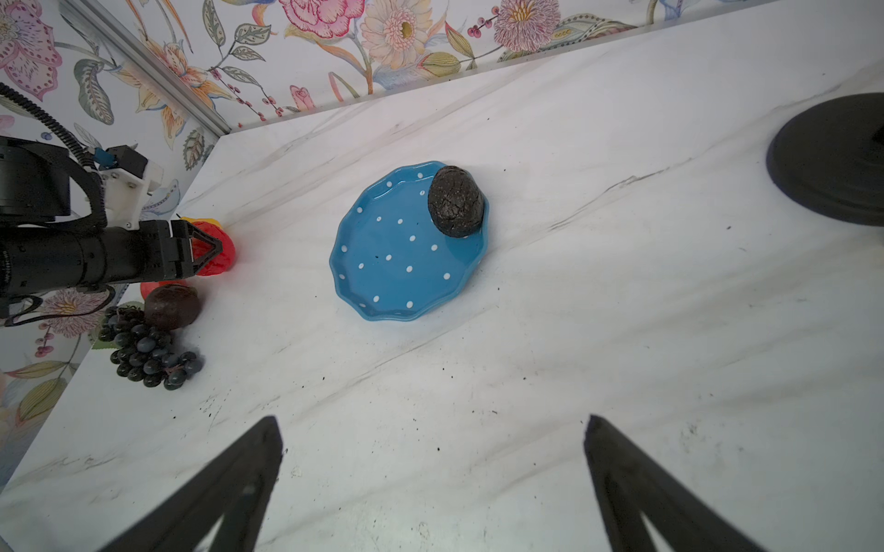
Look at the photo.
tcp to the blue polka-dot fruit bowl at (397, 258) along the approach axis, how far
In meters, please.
0.262 meters.
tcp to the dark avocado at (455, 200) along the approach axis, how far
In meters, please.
0.229 meters.
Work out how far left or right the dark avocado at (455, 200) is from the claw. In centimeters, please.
Right 2.0 centimeters.
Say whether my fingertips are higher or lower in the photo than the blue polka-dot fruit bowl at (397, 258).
Lower.
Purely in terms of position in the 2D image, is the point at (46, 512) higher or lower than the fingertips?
Lower.
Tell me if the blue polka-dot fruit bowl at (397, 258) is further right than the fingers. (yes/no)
No.
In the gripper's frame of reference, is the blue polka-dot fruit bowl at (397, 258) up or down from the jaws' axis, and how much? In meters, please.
Down 0.066 meters.
